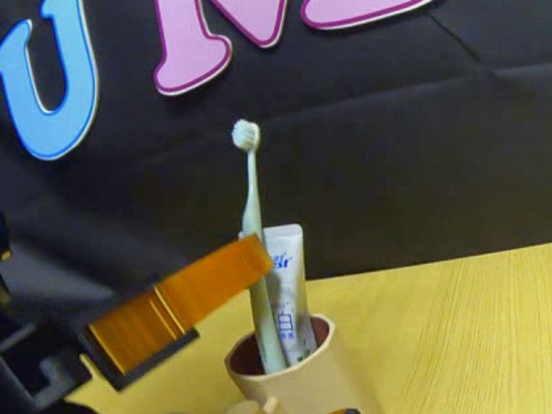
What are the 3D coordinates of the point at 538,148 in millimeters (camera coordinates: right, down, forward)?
(262, -73, 367)

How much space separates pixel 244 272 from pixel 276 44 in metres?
0.326

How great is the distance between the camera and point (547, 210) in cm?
39.4

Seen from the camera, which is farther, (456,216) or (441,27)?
(456,216)

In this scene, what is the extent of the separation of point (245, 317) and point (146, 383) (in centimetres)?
17.3

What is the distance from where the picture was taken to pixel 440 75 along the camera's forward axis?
0.378 meters

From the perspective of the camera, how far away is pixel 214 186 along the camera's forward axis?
1.871ft

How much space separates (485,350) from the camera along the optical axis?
274mm

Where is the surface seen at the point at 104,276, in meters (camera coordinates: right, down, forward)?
(-0.371, 0.146, 0.823)

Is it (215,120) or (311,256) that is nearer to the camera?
(215,120)

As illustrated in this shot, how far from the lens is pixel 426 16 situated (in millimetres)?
358

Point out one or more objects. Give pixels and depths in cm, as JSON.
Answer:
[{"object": "toothpaste", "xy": [289, 298], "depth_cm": 24.5}, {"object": "cup", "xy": [301, 376], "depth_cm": 20.2}]

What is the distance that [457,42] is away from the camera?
356mm

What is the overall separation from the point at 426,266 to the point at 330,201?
0.484 feet

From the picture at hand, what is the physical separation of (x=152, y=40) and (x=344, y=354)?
47.6 cm

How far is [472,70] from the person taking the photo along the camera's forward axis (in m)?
0.362

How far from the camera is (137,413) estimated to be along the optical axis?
40.2 cm

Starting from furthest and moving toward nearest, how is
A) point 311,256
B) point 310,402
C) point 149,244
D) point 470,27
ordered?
point 149,244 > point 311,256 > point 470,27 > point 310,402
